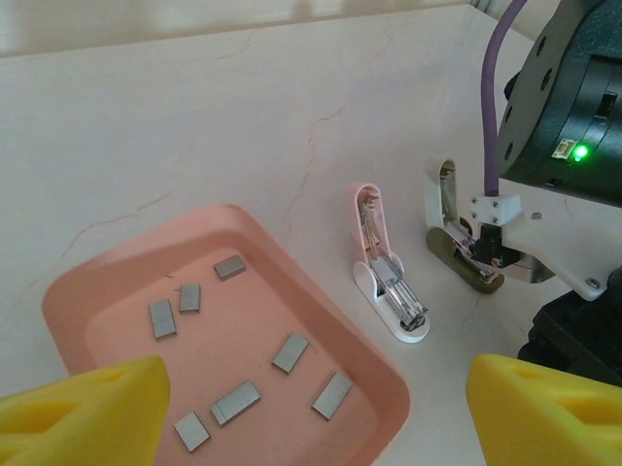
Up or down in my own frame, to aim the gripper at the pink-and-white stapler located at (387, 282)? Move down.
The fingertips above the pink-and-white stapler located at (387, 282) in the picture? Nope.
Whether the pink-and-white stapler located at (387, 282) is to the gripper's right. yep
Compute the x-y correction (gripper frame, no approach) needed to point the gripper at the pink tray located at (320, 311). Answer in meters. Go 0.003 m to the right and 0.073 m down.
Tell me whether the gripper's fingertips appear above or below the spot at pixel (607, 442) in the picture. The gripper's fingertips appear above the spot at pixel (607, 442) in the picture.
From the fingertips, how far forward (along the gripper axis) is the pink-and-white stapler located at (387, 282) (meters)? It's 0.154 m.
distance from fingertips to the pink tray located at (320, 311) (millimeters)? That's about 141 mm.
